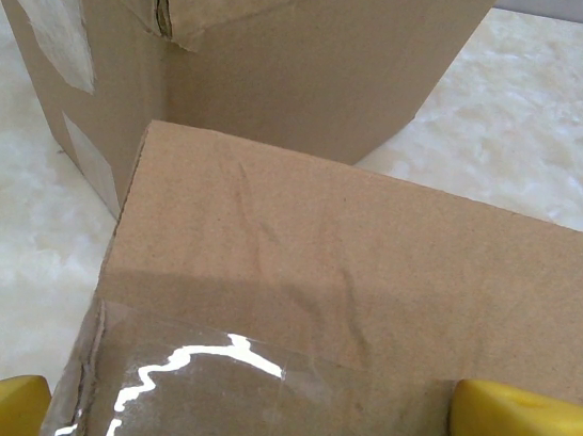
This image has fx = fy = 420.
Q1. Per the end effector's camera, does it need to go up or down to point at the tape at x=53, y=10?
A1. In image space, the end effector points at the tape at x=53, y=10 after moving up.

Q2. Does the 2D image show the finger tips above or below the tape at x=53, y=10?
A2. The finger tips appear below the tape at x=53, y=10 in the 2D image.

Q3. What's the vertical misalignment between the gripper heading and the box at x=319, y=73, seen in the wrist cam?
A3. In the tool frame, the box at x=319, y=73's up/down displacement from the approach line is 6.2cm up.

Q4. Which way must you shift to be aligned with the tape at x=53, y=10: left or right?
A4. The side of the gripper that the tape at x=53, y=10 is on is the left.

